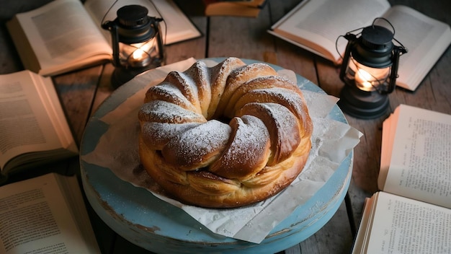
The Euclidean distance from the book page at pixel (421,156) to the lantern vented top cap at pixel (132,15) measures 21 inches.
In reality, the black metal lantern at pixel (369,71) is 4 inches wide.
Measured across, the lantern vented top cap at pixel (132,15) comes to 2 inches.
